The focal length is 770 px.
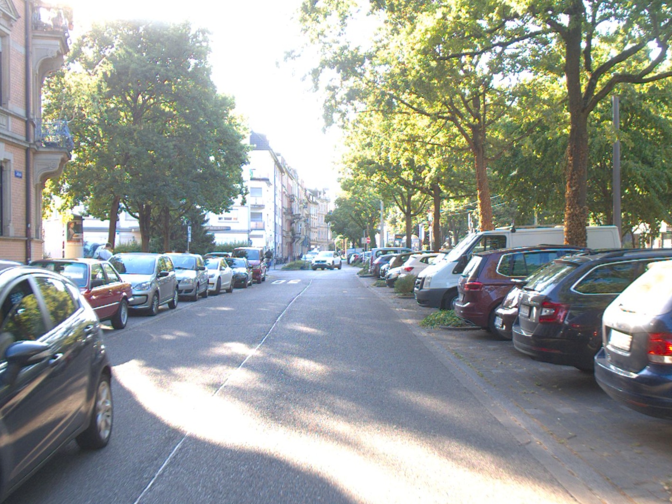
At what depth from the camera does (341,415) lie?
734 centimetres

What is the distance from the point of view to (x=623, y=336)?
21.2ft

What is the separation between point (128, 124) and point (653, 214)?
28.9 meters

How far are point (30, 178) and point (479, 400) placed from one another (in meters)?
20.2

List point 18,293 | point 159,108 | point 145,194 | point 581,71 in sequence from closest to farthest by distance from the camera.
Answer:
point 18,293, point 581,71, point 145,194, point 159,108

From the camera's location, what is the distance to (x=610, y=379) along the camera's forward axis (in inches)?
254

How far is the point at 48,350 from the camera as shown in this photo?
4.49 m

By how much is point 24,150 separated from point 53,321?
19.9 metres

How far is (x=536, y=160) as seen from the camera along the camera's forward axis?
31981 millimetres

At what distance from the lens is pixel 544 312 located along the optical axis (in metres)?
8.56

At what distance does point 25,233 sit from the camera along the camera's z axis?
2440 cm

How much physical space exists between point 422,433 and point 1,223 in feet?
64.4

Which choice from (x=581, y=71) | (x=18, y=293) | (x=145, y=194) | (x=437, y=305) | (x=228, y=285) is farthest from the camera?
(x=145, y=194)

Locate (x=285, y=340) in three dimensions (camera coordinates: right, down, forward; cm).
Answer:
(-88, 146, 1338)

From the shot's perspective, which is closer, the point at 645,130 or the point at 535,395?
the point at 535,395

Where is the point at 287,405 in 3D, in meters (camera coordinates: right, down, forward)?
(-0.48, 1.47, 7.74)

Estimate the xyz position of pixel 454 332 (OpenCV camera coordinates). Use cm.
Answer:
(230, 148, 1480)

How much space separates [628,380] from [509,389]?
2.64m

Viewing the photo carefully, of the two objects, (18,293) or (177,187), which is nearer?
(18,293)

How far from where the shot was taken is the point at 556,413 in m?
7.39

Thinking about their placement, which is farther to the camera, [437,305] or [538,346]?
[437,305]

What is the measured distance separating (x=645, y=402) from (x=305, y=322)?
37.4 ft

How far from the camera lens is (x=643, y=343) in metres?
6.01
